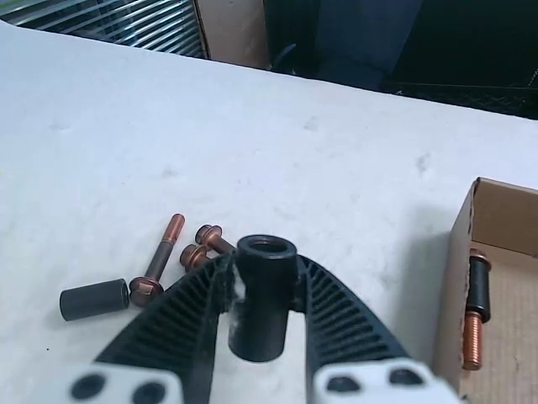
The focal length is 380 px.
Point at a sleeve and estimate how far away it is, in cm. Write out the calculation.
Location: (265, 290)
Opposite edges: (260, 361), (268, 235)
Apparent size = sqrt((268 - 260)**2 + (361 - 235)**2) = 126 px
Actual size ~ 4.4 cm
Depth = focal length * actual size / apparent size = 380 * 4.4 / 126 = 13.3 cm
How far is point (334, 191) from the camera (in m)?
0.304
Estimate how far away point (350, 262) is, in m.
0.252
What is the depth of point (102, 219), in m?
0.279
